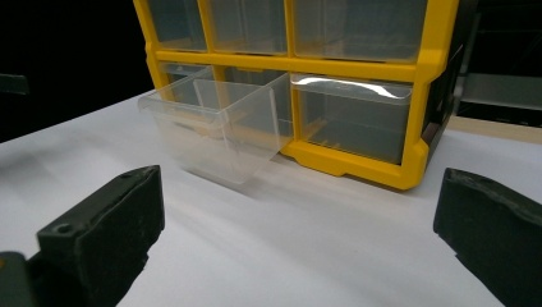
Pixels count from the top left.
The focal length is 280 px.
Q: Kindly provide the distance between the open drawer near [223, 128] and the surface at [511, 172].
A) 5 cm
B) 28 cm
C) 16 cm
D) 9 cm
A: B
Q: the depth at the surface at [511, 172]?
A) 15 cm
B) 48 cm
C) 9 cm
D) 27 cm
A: D
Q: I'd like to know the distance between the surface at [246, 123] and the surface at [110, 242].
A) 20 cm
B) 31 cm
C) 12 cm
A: A
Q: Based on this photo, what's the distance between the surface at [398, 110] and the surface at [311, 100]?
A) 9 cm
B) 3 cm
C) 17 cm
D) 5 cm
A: A
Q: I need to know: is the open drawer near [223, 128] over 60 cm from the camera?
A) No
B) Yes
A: A
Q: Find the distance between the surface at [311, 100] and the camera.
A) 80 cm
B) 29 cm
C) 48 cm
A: B
